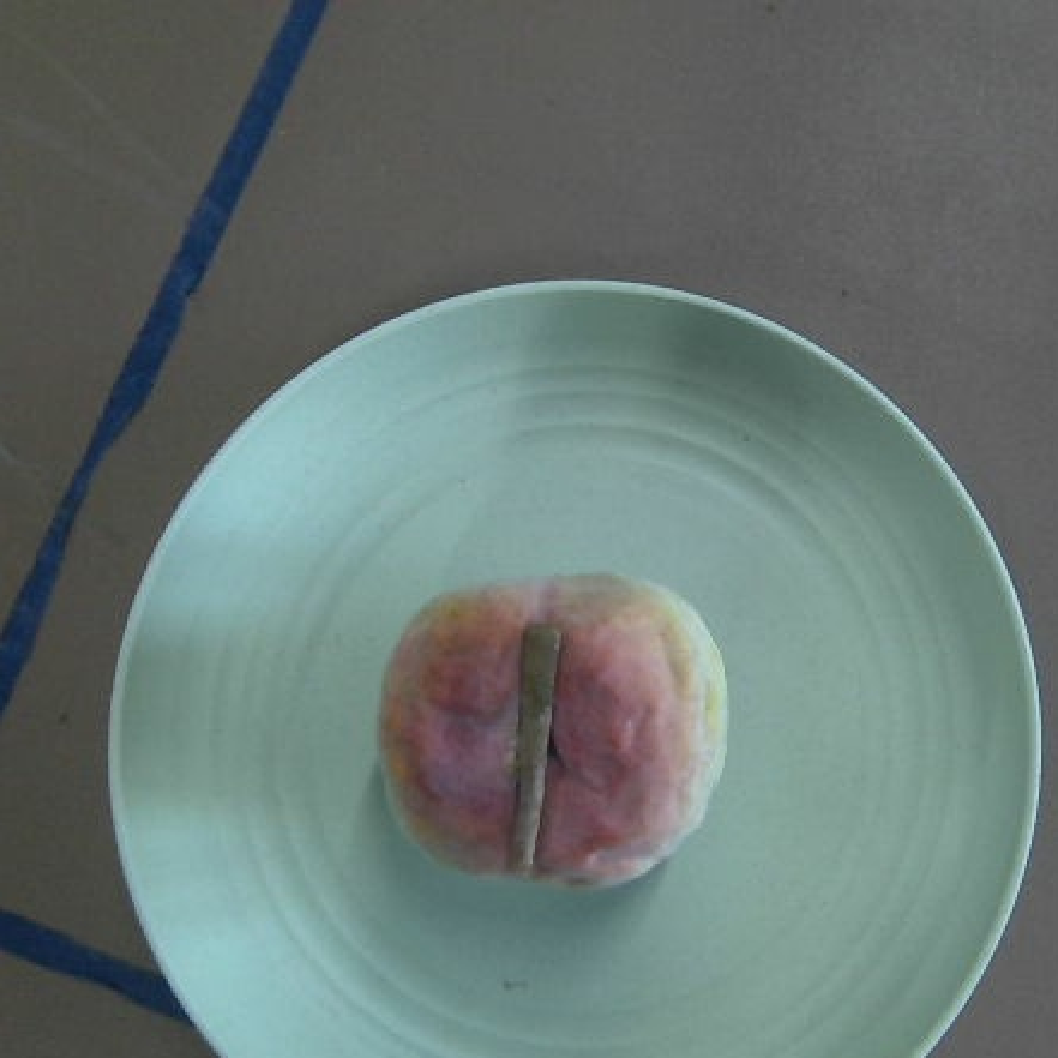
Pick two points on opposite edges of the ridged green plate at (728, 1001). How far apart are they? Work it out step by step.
True size ≈ 22.8 cm
Edges: (111, 717), (1035, 717)
Size in the image = 1035 - 111 = 924 px
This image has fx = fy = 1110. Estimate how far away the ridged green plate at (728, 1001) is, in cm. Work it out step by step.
Distance from the camera = focal length × true size / size in the image = 1110 × 22.8 / 924 = 27.4 cm
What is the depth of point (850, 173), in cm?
31.7
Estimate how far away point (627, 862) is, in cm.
23.7
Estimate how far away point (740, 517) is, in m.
0.299
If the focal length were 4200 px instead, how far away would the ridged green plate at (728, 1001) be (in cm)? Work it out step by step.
Distance from the camera = focal length × true size / size in the image = 4200 × 22.8 / 924 = 103.6 cm
